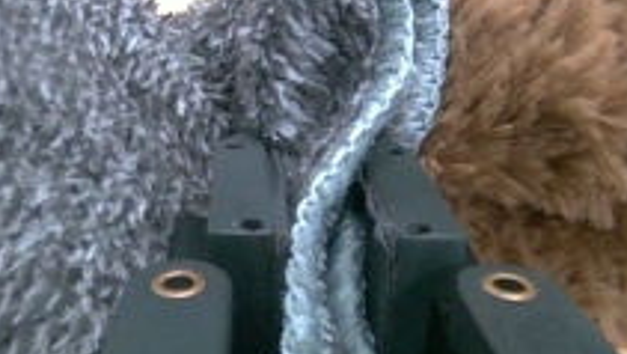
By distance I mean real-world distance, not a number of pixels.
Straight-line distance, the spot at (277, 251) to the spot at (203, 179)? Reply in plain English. Taking depth into account, the spot at (277, 251) and the spot at (203, 179) are 5.0 cm apart.
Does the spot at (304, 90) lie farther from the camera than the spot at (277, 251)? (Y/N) Y
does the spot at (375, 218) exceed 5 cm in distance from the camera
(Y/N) Y
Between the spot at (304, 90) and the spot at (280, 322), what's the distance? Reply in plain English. The real-world distance between the spot at (304, 90) and the spot at (280, 322) is approximately 4.6 cm.
